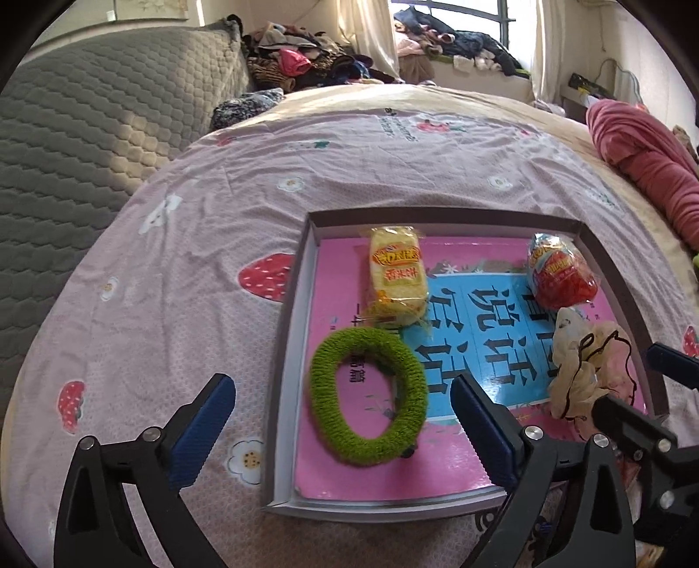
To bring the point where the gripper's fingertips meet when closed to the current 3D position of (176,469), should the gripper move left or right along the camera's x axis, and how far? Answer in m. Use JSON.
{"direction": "left", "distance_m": 0.052}

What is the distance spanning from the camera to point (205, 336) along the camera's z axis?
0.645 ft

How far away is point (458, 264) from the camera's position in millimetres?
218

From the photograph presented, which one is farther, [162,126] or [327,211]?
[162,126]

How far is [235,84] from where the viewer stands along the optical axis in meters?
0.869

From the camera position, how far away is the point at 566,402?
0.098m

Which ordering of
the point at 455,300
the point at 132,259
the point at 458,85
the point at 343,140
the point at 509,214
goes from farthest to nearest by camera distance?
the point at 458,85 → the point at 343,140 → the point at 132,259 → the point at 509,214 → the point at 455,300

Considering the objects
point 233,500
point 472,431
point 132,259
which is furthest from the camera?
point 132,259

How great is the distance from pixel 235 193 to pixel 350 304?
248 mm

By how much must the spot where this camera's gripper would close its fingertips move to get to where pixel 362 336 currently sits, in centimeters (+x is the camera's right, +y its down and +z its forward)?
(1.1, -1.2, 3.3)

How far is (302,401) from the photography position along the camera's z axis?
159mm

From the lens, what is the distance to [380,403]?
0.156 metres

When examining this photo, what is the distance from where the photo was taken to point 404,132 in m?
0.424

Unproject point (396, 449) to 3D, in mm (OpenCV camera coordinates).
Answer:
(27, 80, 126)

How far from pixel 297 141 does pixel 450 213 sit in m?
0.336

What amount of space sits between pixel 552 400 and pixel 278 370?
0.526ft

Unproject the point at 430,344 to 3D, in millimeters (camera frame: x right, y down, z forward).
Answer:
(58, 31, 177)

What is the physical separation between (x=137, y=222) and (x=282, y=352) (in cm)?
36.7

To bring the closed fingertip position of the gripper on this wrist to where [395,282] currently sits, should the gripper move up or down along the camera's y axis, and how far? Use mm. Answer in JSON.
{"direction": "up", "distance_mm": 46}

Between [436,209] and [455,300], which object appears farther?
[436,209]

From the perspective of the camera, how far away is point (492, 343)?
0.171 metres

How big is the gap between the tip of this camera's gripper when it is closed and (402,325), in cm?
7.3

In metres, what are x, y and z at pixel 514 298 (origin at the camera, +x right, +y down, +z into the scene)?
(0.140, -0.001, 0.191)

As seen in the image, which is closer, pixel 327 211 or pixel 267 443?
pixel 267 443

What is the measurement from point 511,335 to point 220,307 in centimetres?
23.4

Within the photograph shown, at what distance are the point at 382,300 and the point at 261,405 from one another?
0.107m

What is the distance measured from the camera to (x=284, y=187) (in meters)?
0.315
